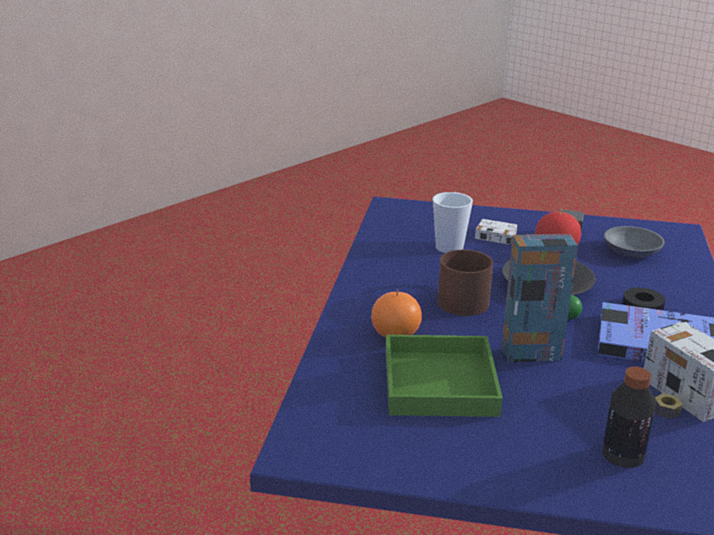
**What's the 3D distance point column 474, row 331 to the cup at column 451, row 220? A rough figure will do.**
0.3 m

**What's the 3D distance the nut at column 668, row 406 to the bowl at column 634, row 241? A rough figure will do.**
0.6 m

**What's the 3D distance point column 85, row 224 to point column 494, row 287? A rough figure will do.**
2.4 m

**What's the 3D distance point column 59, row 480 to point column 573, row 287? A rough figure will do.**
1.4 m

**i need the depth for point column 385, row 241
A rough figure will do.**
1.7 m

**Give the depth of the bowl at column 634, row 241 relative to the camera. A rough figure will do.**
1.7 m

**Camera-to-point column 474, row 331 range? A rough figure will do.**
1.4 m

